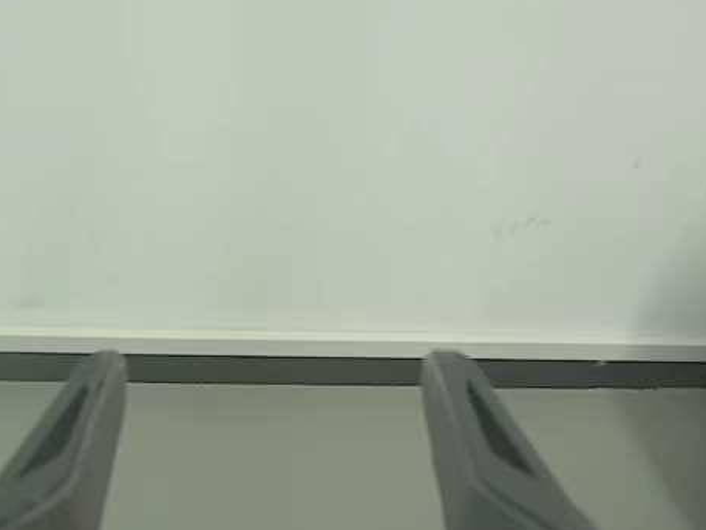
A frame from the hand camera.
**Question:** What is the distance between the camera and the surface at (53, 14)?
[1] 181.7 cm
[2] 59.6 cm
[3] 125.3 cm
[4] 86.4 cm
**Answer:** 2

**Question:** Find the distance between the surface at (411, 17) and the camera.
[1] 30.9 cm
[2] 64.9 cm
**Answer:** 2

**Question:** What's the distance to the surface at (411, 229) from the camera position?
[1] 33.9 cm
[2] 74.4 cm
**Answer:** 2

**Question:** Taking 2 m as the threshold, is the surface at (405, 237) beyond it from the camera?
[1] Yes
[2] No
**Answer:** 2

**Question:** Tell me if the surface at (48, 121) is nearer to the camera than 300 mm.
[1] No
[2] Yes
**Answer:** 1

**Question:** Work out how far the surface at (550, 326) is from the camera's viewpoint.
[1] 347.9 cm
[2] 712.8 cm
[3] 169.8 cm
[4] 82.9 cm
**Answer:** 4

